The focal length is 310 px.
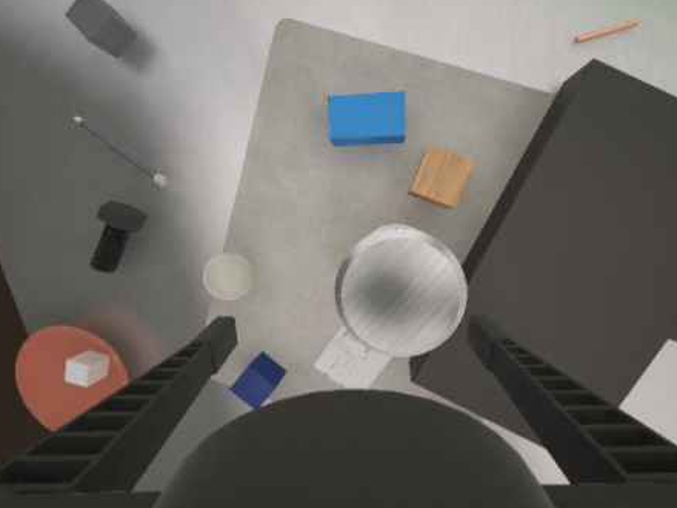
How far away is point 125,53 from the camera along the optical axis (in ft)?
0.942

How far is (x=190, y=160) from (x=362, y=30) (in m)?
0.183

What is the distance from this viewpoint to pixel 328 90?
10.29 inches

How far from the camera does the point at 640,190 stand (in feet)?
0.649

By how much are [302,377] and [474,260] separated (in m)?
0.191

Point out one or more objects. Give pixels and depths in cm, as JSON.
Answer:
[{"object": "ball", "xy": [228, 276], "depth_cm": 25.4}, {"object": "block", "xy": [440, 177], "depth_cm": 22.1}, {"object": "can", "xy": [400, 291], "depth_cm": 14.8}, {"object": "box", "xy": [599, 240], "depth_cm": 20.5}, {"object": "card", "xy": [351, 362], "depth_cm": 28.4}, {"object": "bolt", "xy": [116, 234], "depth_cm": 28.5}]

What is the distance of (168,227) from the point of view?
300 millimetres

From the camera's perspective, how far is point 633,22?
21.6 centimetres

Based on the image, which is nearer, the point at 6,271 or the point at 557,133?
the point at 557,133

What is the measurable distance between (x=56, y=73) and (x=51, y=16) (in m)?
0.046

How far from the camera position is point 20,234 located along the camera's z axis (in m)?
0.326

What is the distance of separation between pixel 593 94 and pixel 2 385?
2.232 ft

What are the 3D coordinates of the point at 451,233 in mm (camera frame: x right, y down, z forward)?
(97, -17, 257)

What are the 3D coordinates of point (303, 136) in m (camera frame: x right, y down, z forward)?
(-0.028, -0.100, 0.269)

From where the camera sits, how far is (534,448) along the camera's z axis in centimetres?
26.6

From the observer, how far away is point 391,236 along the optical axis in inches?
5.78
